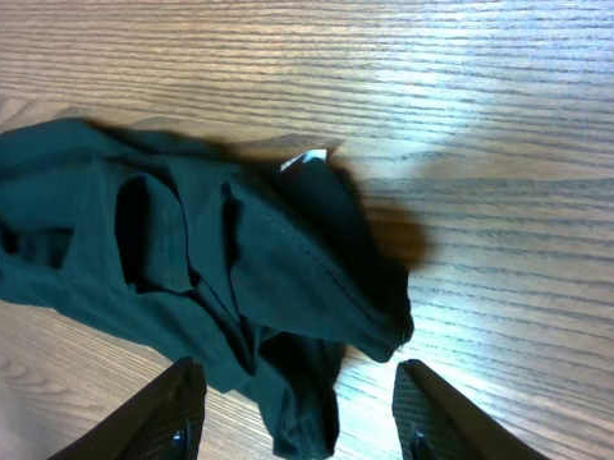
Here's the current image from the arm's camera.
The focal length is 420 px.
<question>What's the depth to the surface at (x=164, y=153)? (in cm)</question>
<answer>That's 26.6 cm.</answer>
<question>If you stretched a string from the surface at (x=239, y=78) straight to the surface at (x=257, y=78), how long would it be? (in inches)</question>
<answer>About 0.5 in.</answer>
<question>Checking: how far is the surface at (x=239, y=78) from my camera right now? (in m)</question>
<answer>Looks like 0.237 m.</answer>
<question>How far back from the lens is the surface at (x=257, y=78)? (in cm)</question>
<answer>Estimated at 23.3 cm.</answer>
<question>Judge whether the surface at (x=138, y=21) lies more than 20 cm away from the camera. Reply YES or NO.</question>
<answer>YES</answer>
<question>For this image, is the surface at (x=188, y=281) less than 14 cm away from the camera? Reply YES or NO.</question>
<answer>NO</answer>
